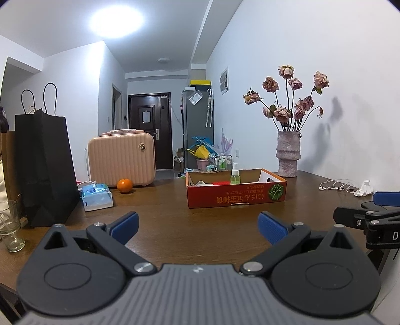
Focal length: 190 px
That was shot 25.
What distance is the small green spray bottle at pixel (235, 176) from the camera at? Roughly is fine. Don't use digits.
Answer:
Sixty centimetres.
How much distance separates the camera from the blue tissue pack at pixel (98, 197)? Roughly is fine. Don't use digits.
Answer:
Fifty-four centimetres.
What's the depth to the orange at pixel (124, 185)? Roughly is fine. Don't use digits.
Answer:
Seventy-two centimetres.
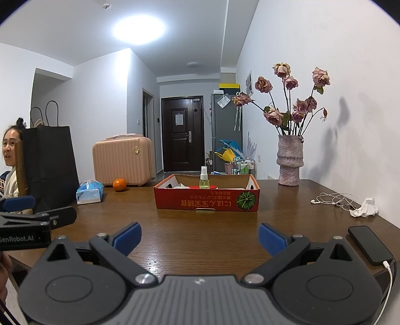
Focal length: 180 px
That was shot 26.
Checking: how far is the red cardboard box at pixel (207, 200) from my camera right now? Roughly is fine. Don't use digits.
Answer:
Fifty-seven centimetres.
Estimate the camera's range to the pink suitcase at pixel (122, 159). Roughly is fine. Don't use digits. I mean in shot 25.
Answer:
Seventy-seven centimetres.
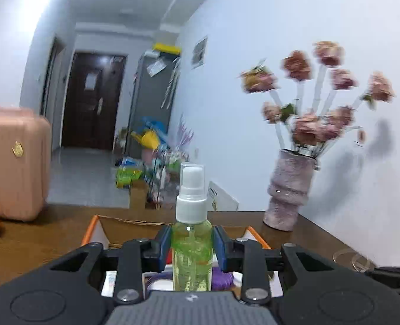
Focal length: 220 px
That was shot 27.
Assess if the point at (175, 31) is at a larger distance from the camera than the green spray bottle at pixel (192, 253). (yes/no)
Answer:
Yes.
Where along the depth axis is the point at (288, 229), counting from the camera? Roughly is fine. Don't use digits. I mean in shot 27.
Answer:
Sixty-four centimetres.
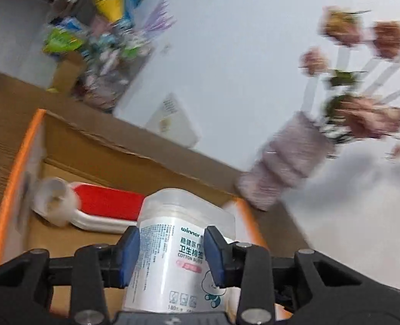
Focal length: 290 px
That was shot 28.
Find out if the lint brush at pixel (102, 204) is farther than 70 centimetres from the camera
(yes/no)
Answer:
No.
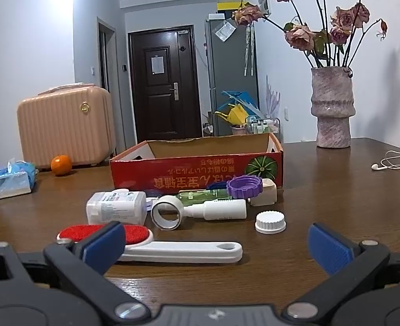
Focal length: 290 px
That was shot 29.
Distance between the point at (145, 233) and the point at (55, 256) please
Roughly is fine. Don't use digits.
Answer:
Twenty-seven centimetres.
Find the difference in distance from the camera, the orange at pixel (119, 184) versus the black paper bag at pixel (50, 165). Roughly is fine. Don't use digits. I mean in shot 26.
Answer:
Twenty-seven centimetres.
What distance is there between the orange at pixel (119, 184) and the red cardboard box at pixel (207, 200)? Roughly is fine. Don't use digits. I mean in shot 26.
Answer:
Forty-six centimetres.
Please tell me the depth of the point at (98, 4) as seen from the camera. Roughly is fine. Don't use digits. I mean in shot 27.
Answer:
Two hundred sixty-nine centimetres.
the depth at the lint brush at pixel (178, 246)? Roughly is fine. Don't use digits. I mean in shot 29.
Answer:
Thirty-three centimetres.
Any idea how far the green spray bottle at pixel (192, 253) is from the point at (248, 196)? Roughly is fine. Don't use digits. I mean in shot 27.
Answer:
One hundred fourteen centimetres.
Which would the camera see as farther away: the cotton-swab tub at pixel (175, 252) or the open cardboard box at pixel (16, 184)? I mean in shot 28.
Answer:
The open cardboard box.
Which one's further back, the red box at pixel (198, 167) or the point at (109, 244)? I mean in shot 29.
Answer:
The red box at pixel (198, 167).
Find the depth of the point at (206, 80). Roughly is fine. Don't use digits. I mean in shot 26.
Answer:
Four hundred sixty-six centimetres.
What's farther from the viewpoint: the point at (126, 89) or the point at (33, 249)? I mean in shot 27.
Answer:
The point at (126, 89).
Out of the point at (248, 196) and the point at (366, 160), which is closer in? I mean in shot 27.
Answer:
The point at (366, 160).
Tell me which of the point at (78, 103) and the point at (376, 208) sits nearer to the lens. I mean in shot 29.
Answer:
The point at (376, 208).
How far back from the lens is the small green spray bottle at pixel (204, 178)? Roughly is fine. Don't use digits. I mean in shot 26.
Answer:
Fifty-nine centimetres.
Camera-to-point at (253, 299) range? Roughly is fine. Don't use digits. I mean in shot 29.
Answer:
Twenty-five centimetres.
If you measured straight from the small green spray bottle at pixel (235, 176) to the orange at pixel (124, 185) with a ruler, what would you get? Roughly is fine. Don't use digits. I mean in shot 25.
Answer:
Forty-four centimetres.
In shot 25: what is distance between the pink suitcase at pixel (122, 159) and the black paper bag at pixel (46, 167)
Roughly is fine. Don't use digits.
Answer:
Forty centimetres.
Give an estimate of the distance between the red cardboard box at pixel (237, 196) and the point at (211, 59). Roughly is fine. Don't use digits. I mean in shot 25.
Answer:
Three hundred fifty centimetres.
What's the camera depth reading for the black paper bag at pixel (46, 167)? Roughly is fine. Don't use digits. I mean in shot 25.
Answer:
Thirty-eight centimetres.
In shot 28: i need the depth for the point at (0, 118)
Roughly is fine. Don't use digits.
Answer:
Thirty-three centimetres.
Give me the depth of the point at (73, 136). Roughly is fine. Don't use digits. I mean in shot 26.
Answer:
Two hundred ninety-five centimetres.
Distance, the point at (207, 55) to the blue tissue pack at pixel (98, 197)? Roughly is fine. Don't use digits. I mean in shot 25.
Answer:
Three hundred sixty-eight centimetres.
